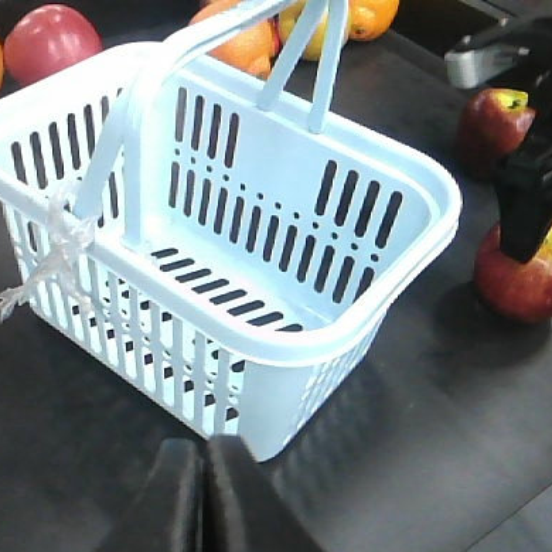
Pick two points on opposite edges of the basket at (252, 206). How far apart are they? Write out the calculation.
True span ≈ 24.6 cm
Opposite edges: (54, 326), (376, 133)
Span in pixels = √((376 - 54)² + (326 - 133)²) = 375 px
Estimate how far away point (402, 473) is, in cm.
44.2
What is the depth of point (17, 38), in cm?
65.6
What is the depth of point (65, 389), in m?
0.473
